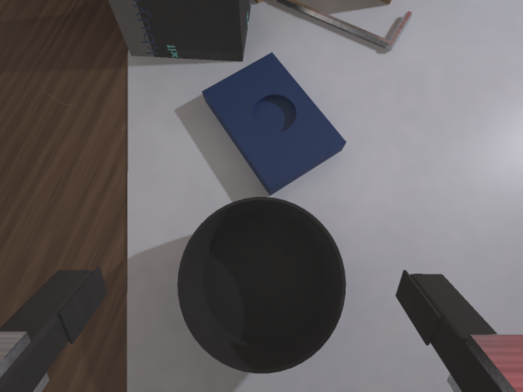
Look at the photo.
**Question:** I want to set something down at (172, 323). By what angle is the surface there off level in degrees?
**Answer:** 0 deg

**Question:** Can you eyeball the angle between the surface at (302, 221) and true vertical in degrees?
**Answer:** 7 deg

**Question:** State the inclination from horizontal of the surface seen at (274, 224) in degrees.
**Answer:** 0 deg

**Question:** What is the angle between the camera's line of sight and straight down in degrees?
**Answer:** 16 deg

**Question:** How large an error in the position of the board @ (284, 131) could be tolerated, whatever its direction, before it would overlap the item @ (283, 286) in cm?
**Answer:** 1cm

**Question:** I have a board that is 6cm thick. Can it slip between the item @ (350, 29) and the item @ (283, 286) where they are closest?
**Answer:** yes

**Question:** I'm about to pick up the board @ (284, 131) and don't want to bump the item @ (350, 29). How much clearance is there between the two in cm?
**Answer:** 4cm

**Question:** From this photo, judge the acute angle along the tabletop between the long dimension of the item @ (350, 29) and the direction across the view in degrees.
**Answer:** 32 deg

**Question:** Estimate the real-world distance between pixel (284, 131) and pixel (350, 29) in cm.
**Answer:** 9cm

